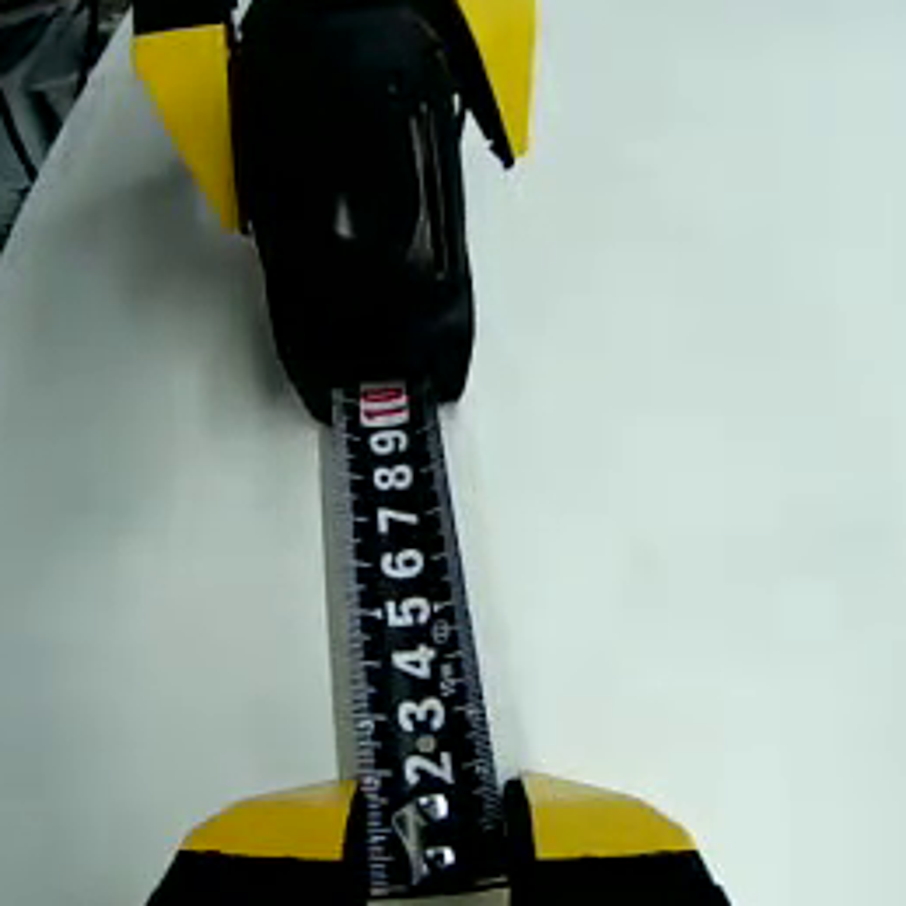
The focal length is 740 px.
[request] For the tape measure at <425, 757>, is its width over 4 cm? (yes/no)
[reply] No
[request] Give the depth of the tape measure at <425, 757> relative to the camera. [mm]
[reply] 121
